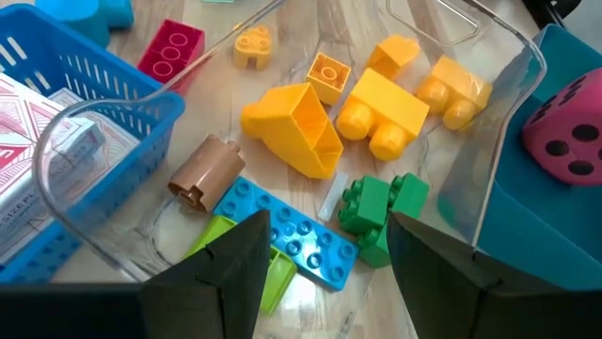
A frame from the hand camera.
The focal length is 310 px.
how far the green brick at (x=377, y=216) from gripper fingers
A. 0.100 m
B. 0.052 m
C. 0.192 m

A. 0.100 m

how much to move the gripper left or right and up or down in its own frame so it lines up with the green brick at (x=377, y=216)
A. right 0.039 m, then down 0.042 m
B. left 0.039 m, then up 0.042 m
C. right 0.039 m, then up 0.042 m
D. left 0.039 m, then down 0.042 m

A. right 0.039 m, then down 0.042 m

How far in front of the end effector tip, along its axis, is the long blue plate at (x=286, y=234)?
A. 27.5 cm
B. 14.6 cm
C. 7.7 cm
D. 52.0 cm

C. 7.7 cm

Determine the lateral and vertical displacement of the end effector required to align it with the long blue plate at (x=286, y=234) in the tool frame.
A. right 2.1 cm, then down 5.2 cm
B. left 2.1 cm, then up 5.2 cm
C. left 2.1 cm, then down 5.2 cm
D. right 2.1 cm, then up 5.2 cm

C. left 2.1 cm, then down 5.2 cm

